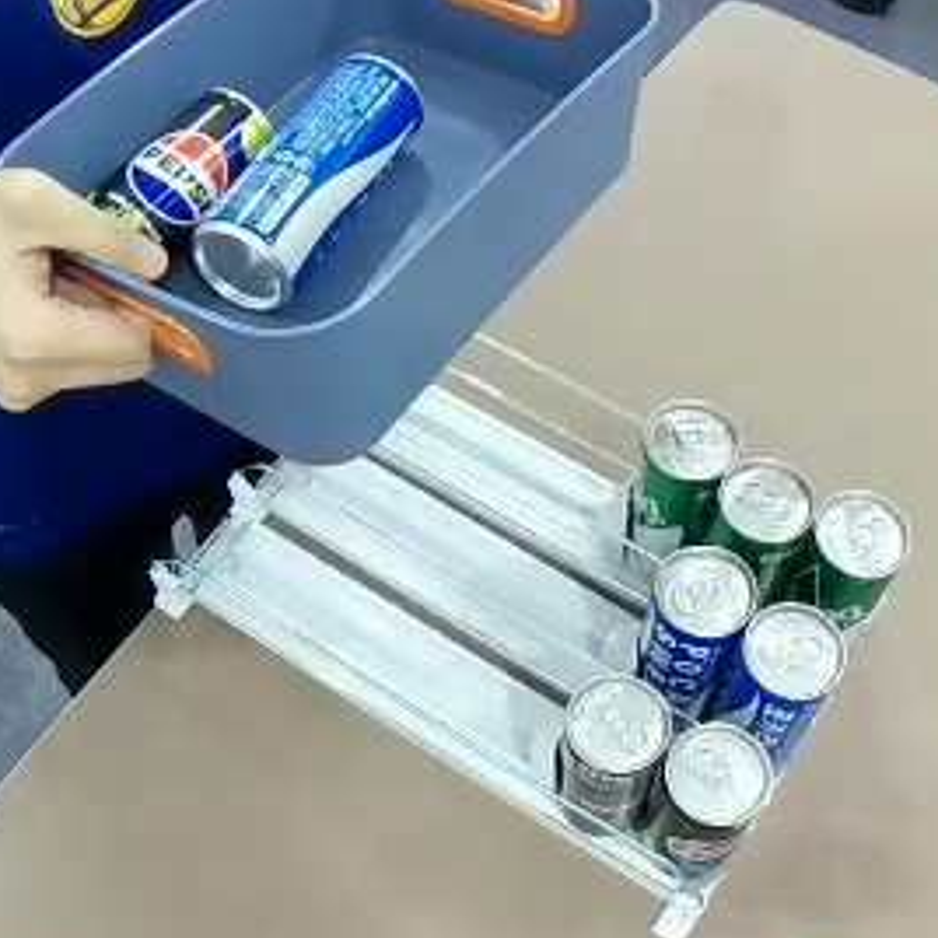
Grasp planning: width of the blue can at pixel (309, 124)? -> Approximately 5 centimeters.
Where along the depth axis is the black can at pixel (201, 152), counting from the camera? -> Approximately 54 centimeters.
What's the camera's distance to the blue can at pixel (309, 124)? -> Approximately 54 centimeters.
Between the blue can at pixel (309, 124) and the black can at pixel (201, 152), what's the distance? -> Approximately 5 centimeters.
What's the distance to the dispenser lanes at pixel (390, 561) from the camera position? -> Approximately 78 centimeters.
